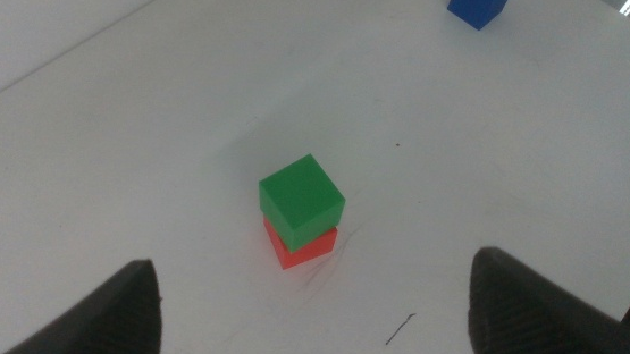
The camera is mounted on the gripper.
The lateral shift required before the jaws line up with the green cube at 300,196 is 0.5 cm left.
Ignoring sideways offset, the green cube at 300,196 is ahead of the fingertips along the approach axis by 27.1 cm.
